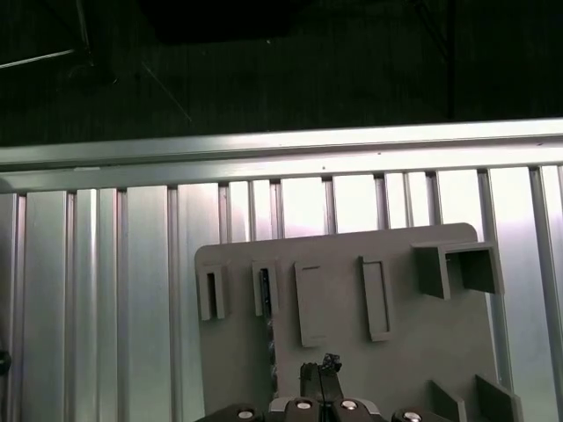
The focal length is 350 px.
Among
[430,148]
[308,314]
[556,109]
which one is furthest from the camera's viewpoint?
[556,109]

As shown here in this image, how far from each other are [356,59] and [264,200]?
40.66 inches

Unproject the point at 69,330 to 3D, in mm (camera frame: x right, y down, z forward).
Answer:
(-156, 85, 254)

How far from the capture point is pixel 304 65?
3.708 ft

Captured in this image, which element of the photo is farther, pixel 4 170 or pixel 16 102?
pixel 16 102

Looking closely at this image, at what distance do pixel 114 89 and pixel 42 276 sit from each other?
1055mm

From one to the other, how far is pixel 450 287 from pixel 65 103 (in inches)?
50.38

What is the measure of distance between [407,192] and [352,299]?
0.299ft

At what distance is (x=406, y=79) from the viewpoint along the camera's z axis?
1118 millimetres

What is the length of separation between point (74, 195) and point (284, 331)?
18.8 cm

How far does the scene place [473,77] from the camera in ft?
3.661

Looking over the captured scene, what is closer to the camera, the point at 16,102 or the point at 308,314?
the point at 308,314

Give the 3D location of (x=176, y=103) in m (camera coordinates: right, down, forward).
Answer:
(-0.340, -0.361, 1.123)

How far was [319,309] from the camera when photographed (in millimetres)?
245

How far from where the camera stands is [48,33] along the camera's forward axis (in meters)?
1.155

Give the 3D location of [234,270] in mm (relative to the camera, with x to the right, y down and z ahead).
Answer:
(-34, 40, 252)

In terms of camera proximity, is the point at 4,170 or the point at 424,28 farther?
the point at 424,28

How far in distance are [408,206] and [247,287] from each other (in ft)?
0.442

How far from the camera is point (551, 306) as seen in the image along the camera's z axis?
259 millimetres

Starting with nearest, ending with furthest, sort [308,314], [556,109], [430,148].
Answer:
[308,314] < [430,148] < [556,109]

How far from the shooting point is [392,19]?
1.142m

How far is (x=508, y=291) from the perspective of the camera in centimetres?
25.9

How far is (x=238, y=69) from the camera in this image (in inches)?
44.48
